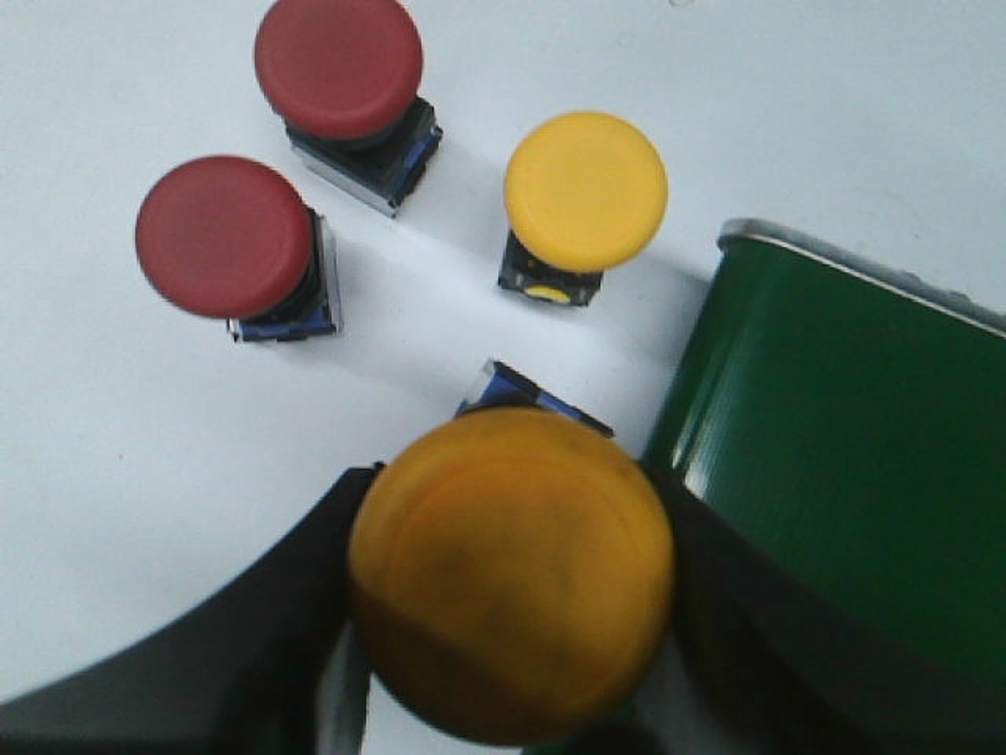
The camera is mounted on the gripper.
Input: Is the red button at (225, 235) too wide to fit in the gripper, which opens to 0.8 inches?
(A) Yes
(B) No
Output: A
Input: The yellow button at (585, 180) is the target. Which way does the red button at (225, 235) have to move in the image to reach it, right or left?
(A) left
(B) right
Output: B
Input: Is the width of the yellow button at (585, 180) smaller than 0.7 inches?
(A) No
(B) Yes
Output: A
